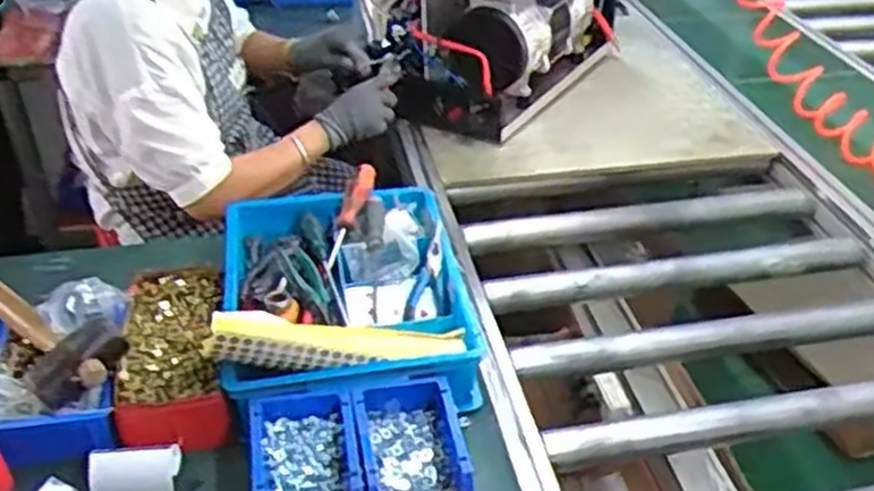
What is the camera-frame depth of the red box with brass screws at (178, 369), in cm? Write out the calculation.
Edges: (172, 269), (186, 451)
Real span across the line of sight ≈ 20.4 cm
Apparent span = √((186 − 172)² + (451 − 269)²) = 183 px
Focal length ≈ 870 px
Depth = focal length × real span ÷ apparent span = 870 × 20.4 ÷ 183 = 97.0 cm
